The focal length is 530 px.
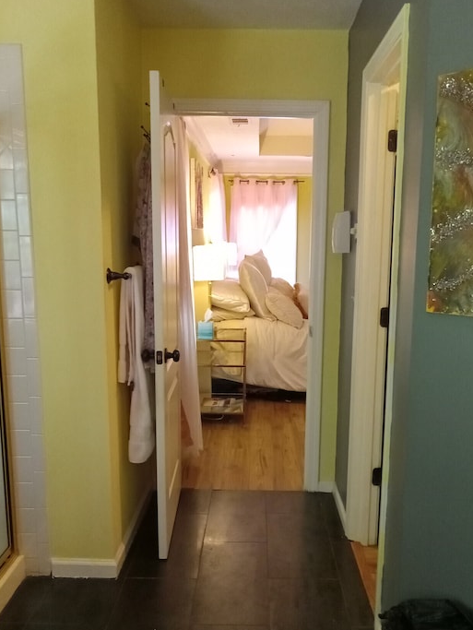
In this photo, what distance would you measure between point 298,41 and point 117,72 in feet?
3.26

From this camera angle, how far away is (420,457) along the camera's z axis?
5.03 ft

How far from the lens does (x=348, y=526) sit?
2.54m

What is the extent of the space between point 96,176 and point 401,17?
117 centimetres

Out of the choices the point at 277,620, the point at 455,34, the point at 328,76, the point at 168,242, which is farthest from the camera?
the point at 328,76

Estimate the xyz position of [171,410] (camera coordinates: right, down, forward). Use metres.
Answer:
(-0.31, 0.46, 2.56)

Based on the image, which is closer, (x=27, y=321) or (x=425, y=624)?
(x=425, y=624)

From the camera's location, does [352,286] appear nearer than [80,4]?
No

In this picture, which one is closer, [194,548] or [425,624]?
[425,624]

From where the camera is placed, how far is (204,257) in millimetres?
4500

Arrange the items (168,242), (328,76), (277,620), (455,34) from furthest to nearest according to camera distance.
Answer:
(328,76) > (168,242) > (277,620) > (455,34)

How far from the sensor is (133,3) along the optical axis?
252cm

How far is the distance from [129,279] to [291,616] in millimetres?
1499

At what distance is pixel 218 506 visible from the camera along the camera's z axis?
2.86m

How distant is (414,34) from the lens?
161cm

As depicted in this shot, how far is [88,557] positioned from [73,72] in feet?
6.33

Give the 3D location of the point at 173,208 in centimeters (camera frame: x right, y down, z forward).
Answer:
(-30, -50, 256)

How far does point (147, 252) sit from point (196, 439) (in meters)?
1.36

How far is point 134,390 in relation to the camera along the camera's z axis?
2.35 meters

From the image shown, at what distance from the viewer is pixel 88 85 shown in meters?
2.02

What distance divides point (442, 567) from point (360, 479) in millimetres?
975

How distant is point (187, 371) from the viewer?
10.1 feet

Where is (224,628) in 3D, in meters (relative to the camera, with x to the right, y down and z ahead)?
(-0.04, 1.16, 1.93)
